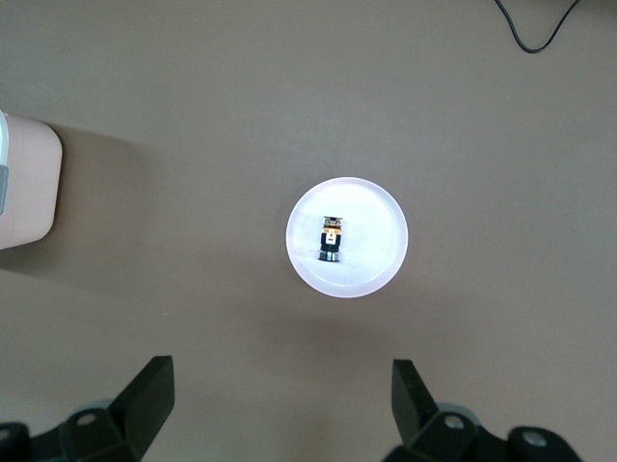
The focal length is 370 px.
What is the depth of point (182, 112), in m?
0.59
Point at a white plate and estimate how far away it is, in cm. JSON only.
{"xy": [373, 236], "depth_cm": 57.9}
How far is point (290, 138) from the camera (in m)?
0.58
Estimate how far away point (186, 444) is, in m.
0.64
